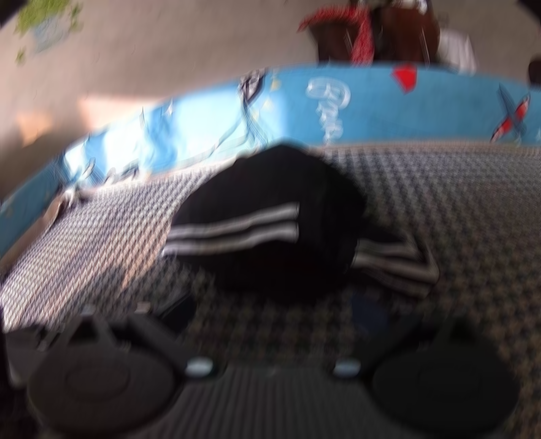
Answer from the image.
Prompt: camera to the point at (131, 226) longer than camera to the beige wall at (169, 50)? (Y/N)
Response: N

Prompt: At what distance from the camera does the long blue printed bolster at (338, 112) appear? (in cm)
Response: I'd say 45.3 centimeters.

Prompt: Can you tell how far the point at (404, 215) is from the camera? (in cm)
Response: The depth is 29.7 centimeters.

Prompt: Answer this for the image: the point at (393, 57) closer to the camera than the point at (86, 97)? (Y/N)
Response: N

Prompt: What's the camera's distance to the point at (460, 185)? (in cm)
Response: I'd say 31.0 centimeters.

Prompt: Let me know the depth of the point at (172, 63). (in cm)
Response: I'd estimate 89.0 centimeters.

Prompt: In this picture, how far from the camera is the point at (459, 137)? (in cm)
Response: Maybe 40.6 centimeters.

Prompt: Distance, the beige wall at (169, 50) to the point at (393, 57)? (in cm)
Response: It comes to 106.9 centimeters.

